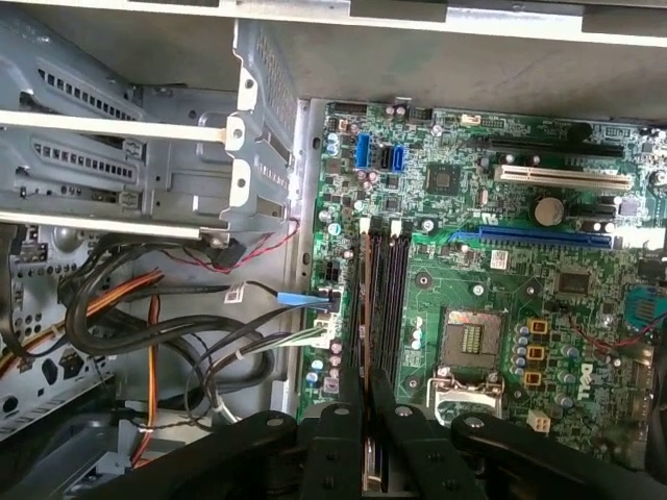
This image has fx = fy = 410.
Question: Estimate the camera's range to the spot at <354, 410>.
1) 21 cm 2) 6 cm 3) 12 cm
Answer: 3

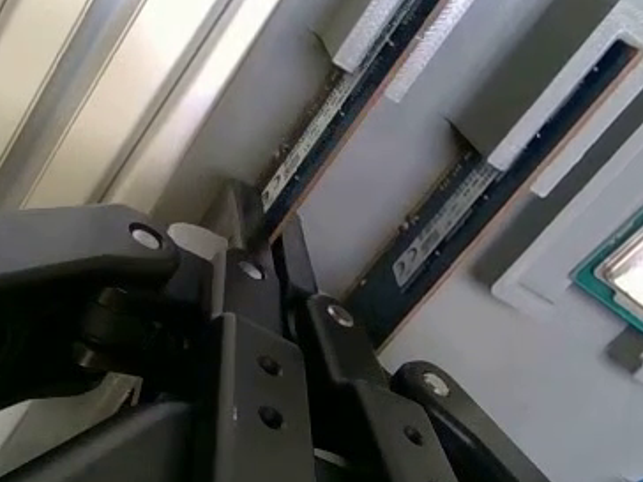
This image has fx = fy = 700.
Question: Estimate the camera's range to the spot at <313, 43>.
1) 22 cm 2) 15 cm
Answer: 2

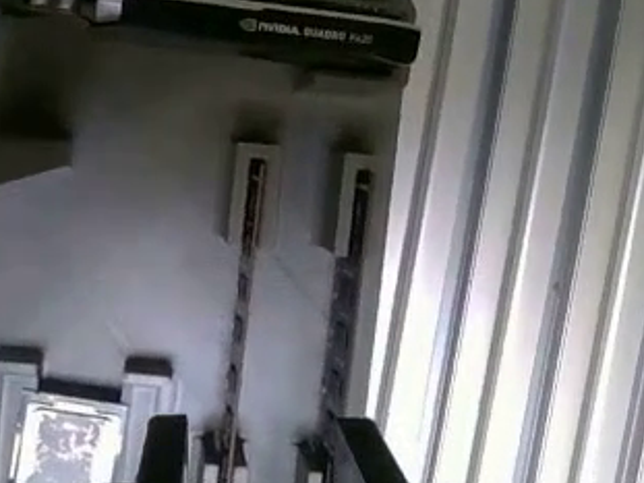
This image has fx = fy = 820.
Question: Estimate the camera's range to the spot at <135, 438>.
1) 29 cm 2) 61 cm
Answer: 1

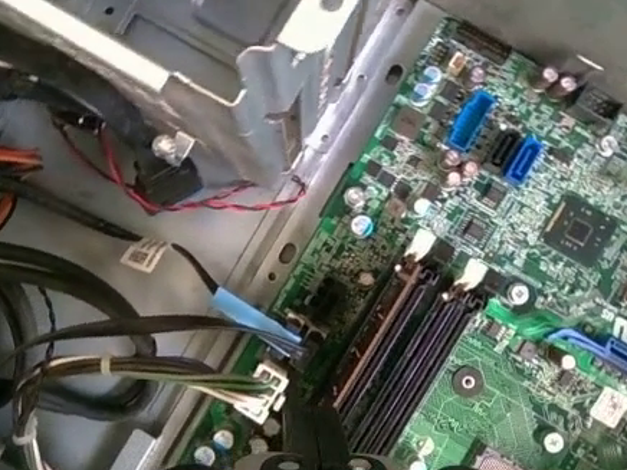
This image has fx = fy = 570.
Question: Estimate the camera's range to the spot at <447, 259>.
1) 20 cm 2) 44 cm
Answer: 1

